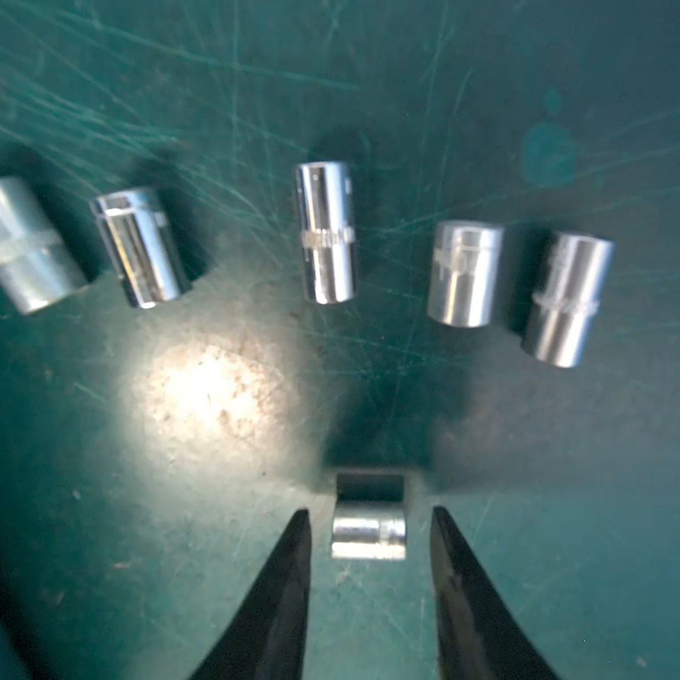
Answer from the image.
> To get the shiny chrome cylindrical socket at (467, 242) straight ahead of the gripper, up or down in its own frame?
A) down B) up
B
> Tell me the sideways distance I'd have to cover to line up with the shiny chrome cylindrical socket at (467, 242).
right: 20 millimeters
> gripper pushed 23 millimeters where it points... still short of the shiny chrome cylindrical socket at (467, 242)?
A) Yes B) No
B
